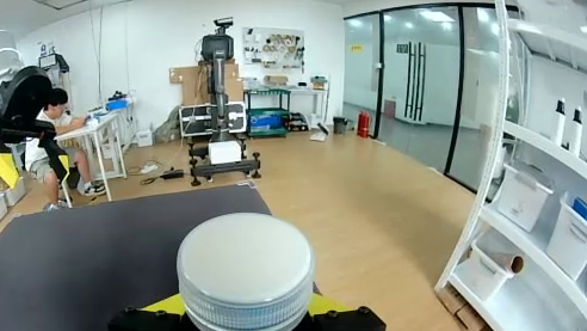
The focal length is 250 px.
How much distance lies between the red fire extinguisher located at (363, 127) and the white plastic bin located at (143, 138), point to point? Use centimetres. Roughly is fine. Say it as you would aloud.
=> three hundred forty-eight centimetres
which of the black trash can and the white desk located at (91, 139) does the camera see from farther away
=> the black trash can
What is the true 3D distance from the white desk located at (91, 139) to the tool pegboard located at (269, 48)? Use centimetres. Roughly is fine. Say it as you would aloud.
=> three hundred eight centimetres
